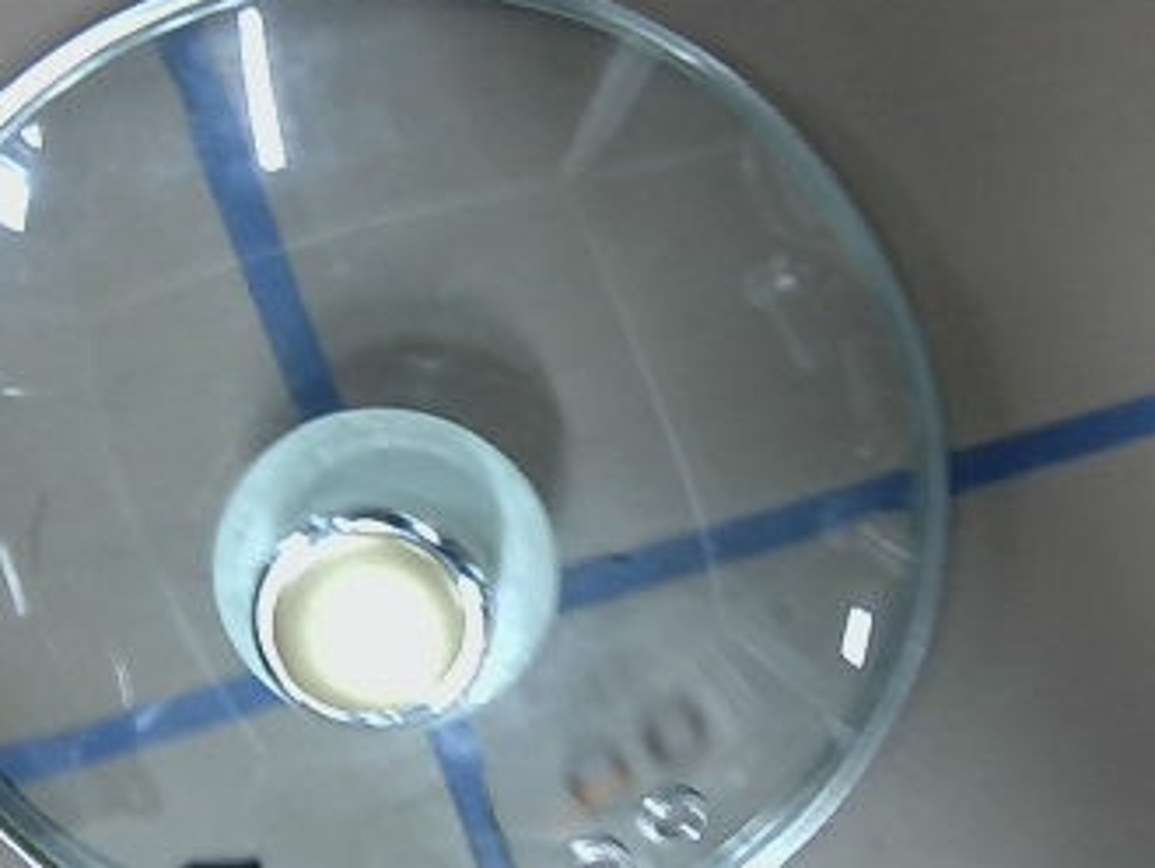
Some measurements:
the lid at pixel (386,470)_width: 9 in
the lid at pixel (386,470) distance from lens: 12 in
